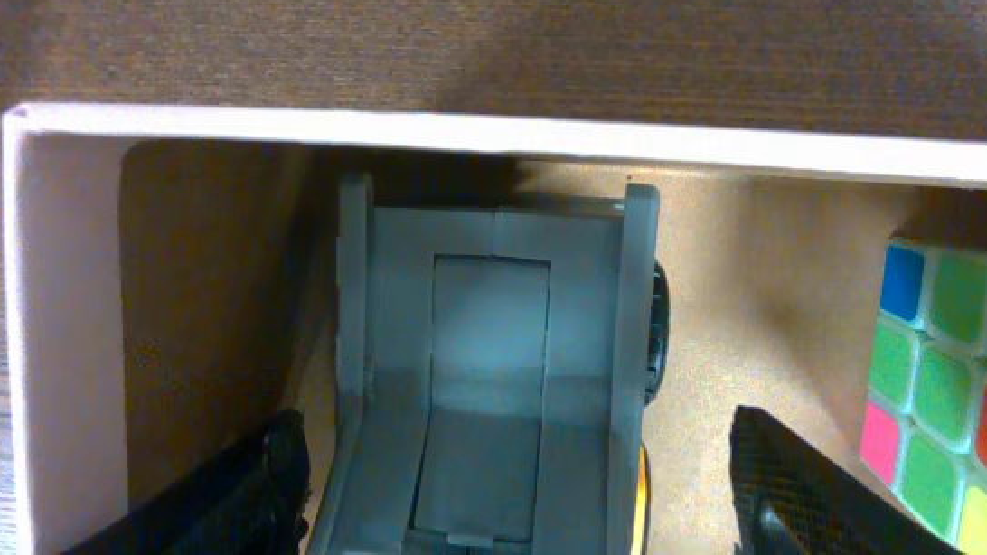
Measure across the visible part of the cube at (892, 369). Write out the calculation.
True size ≈ 1.9 cm
Opposite edges: (888, 405), (899, 324)
Apparent size = sqrt((899 - 888)^2 + (405 - 324)^2) = 82 px
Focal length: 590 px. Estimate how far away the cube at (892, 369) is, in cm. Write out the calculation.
Depth = focal length * true size / apparent size = 590 * 1.9 / 82 = 13.7 cm
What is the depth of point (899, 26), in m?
0.137
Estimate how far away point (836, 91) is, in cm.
14.0
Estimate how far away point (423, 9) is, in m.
0.152
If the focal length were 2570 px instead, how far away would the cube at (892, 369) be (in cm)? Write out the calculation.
Depth = focal length * true size / apparent size = 2570 * 1.9 / 82 = 59.5 cm
